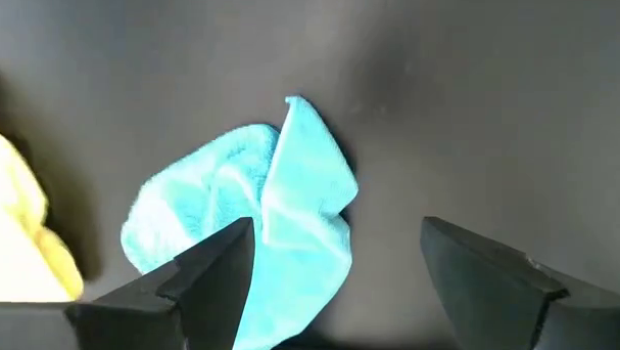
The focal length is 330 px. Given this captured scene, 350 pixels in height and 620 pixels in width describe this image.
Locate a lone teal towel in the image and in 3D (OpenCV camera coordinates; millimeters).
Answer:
(254,207), at (-40, 23, 238)

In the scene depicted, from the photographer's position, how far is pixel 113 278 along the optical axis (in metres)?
0.32

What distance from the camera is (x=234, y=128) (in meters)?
0.25

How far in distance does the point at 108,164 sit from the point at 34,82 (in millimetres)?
84

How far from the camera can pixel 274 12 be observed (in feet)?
0.72

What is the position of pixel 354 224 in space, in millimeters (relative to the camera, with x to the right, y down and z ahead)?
(35, 39, 261)

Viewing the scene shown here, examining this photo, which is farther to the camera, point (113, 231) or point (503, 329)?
point (113, 231)

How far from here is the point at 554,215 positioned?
9.29 inches

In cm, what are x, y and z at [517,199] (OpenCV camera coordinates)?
(14.9, 1.7, 23.6)

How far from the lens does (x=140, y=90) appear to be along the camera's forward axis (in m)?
0.25

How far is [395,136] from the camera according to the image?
0.23 m

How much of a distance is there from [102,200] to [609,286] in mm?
415

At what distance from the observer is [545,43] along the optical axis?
20.4 centimetres

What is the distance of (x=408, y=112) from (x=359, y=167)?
52 mm

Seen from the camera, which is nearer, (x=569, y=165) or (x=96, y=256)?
(x=569, y=165)

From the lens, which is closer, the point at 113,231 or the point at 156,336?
the point at 156,336

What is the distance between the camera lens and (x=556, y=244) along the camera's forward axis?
0.24m

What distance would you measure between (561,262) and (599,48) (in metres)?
0.15
